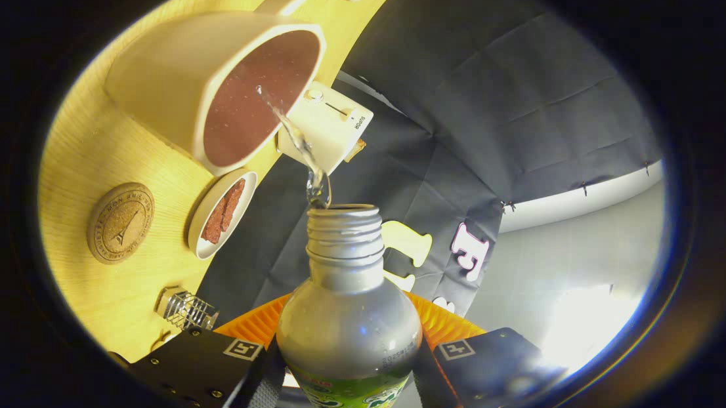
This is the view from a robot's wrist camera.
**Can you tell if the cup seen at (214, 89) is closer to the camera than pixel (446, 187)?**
yes

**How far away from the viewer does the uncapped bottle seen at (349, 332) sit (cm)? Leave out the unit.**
6

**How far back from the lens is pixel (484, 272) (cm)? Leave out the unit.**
112

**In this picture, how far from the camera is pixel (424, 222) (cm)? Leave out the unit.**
90

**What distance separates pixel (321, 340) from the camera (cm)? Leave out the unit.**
6

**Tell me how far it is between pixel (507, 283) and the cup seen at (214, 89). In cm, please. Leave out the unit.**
231

